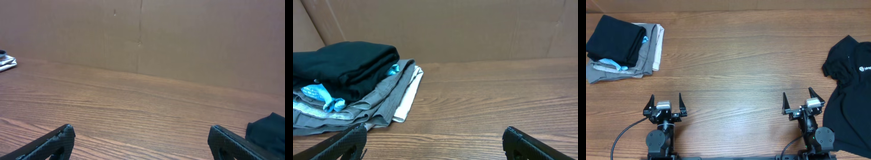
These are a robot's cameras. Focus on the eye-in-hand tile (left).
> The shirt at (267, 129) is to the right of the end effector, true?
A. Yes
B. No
A.
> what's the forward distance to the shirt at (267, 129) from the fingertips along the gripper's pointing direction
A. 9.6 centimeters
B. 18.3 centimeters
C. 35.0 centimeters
B.
